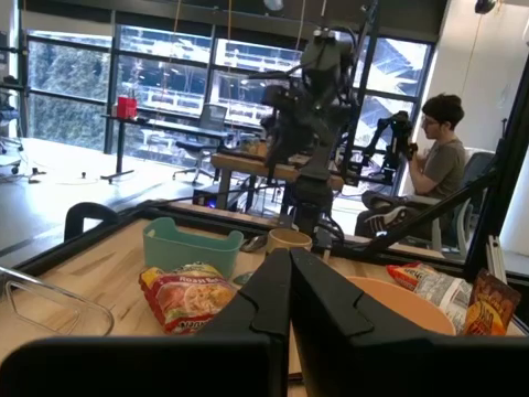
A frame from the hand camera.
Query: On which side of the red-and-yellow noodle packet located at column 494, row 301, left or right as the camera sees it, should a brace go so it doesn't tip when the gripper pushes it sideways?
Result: right
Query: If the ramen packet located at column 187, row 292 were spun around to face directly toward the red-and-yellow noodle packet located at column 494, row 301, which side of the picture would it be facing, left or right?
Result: right
